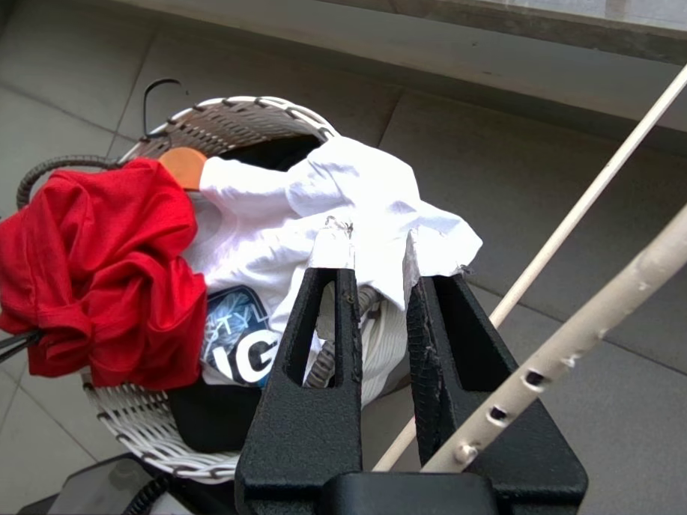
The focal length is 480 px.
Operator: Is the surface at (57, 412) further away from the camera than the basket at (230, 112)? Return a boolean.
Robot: true
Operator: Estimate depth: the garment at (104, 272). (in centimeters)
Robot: about 39.7 centimeters
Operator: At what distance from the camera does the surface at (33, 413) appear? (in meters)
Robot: about 1.048 meters
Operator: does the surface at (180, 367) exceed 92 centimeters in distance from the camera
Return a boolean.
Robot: false
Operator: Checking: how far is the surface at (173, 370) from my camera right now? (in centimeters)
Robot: about 43.3 centimeters
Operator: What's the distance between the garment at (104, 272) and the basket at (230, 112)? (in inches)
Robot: about 7.4 inches
